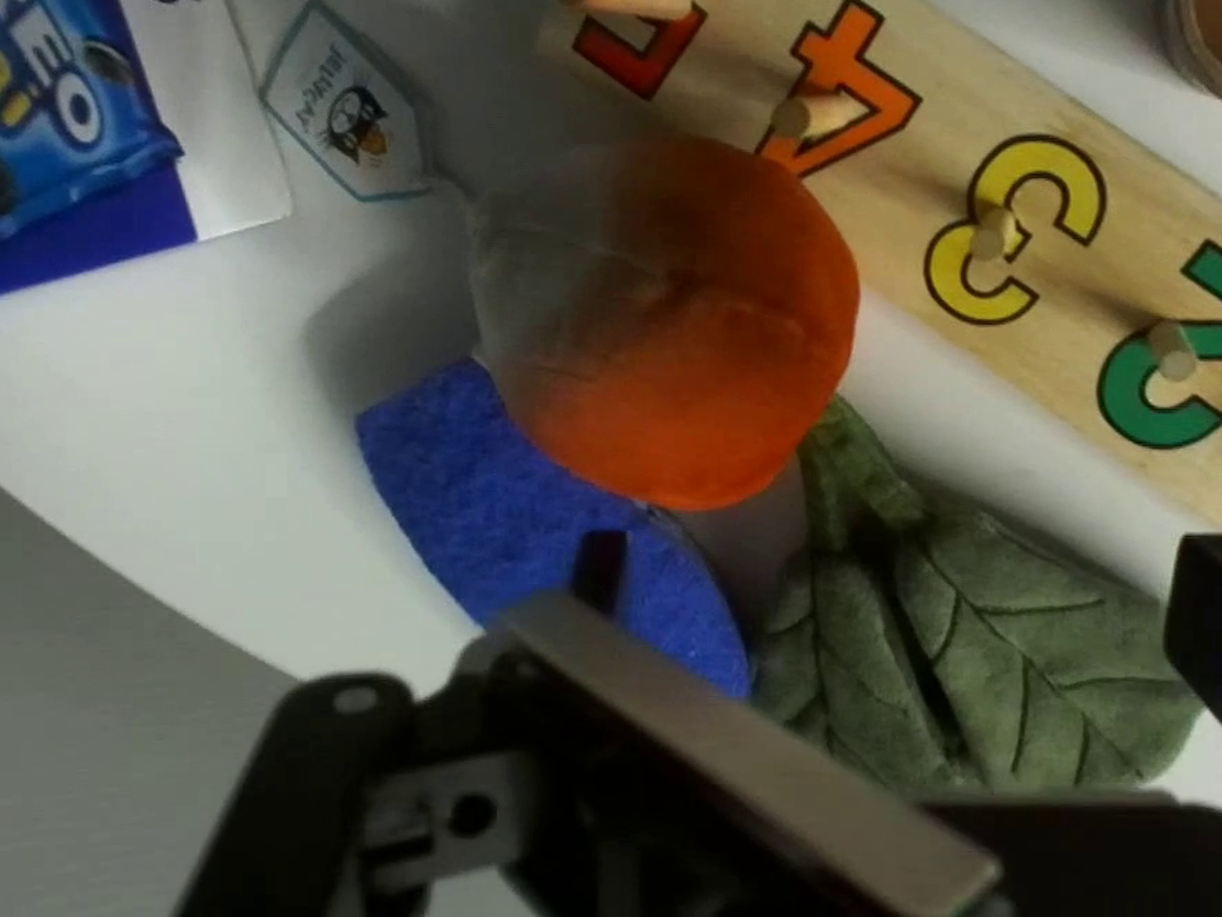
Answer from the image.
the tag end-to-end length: 0.051 metres
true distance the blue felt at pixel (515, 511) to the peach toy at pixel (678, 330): 0.103 metres
